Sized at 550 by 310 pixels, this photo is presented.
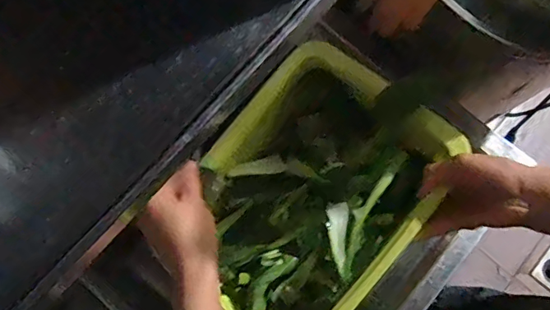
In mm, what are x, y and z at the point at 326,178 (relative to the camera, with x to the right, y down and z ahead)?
(59, 27, 544)

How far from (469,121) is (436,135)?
0.16 meters

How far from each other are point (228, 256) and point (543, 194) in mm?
329

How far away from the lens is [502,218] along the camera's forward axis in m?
0.46

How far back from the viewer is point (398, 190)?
0.53 m

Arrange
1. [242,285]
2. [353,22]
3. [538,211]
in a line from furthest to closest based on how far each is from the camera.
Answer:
[353,22] → [242,285] → [538,211]

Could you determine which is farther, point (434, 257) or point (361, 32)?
point (361, 32)

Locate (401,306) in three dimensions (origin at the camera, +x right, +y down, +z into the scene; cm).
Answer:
(15.8, 18.9, 58.9)

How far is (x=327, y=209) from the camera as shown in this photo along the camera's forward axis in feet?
1.71

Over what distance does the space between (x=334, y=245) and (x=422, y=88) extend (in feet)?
0.91

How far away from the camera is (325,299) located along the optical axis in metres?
0.50

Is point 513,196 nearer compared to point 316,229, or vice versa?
point 513,196

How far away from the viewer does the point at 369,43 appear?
0.66 m

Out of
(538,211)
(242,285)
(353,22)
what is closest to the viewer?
(538,211)

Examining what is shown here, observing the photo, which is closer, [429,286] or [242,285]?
[242,285]

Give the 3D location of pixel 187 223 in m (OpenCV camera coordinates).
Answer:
(-0.083, 0.065, 0.449)

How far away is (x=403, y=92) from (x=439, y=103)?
50mm

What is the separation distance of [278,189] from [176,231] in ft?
0.52

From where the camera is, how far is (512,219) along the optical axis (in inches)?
18.04

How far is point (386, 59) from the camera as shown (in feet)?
2.18

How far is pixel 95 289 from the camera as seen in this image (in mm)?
581

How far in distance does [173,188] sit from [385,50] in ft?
1.17

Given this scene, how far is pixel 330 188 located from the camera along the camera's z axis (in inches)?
21.18
